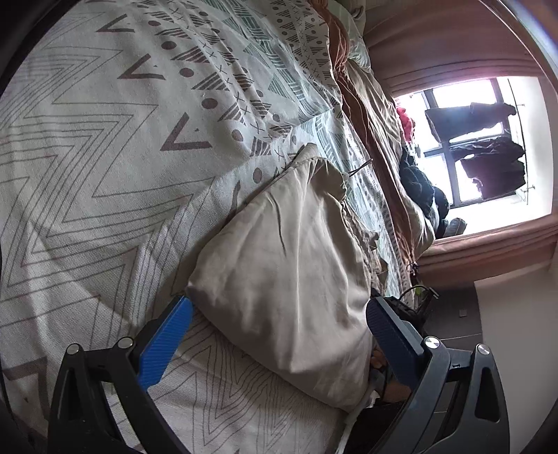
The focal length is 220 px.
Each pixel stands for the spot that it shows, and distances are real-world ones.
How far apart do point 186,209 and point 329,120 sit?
439mm

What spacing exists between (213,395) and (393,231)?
81.4 cm

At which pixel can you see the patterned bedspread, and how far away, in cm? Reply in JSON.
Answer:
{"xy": [121, 156], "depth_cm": 9.9}

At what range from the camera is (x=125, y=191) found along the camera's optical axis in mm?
100

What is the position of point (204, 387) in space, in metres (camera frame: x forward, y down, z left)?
(0.108, 0.096, 0.047)

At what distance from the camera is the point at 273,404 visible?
0.510 feet

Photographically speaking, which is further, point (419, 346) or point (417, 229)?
point (417, 229)

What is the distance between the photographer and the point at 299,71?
1.294 ft

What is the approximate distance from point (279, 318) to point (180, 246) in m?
0.092

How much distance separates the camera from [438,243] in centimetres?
144.1

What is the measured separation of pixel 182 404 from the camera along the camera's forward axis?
0.089 metres

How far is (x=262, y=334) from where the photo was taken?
0.146 meters

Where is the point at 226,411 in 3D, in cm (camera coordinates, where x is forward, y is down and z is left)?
(11.3, 12.6, 3.7)

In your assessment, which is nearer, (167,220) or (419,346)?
(419,346)

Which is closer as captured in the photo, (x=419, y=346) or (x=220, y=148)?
(x=419, y=346)

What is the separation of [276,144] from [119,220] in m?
0.181

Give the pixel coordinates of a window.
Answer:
[468, 93]

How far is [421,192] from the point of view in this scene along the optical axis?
107.9 centimetres

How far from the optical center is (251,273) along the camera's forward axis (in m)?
0.149
